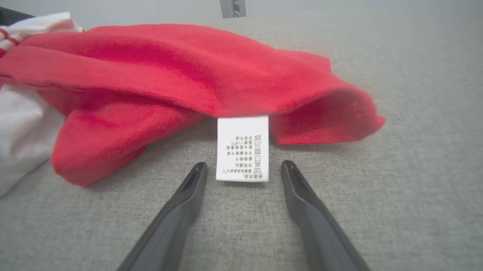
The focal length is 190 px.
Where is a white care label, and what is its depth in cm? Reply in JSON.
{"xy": [243, 146], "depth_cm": 9.0}
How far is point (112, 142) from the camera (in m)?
0.085
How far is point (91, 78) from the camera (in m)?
0.090
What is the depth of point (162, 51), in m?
0.097
